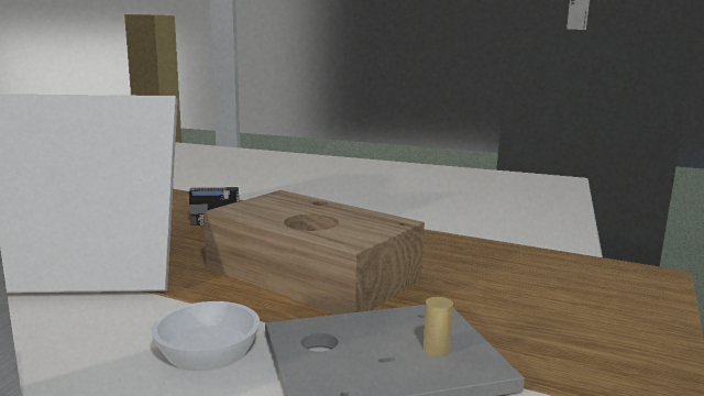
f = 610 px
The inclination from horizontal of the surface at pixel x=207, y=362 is 63 degrees.
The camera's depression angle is 15 degrees.
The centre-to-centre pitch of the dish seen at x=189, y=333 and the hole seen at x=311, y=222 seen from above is 13.4 cm.
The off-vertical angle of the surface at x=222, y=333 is 90 degrees.
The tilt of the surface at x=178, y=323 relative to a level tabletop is 65 degrees.
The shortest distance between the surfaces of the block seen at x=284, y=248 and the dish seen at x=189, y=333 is 5.9 cm.
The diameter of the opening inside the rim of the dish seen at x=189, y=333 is 6.5 cm.
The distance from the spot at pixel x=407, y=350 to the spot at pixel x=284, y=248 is 14.2 cm.
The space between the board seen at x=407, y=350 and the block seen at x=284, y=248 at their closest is 0.5 cm.
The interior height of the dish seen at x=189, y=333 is 1.5 cm.
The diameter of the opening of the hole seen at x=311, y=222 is 4.7 cm.
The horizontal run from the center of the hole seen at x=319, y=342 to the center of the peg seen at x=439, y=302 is 7.8 cm.
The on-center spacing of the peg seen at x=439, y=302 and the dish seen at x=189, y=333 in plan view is 15.7 cm.
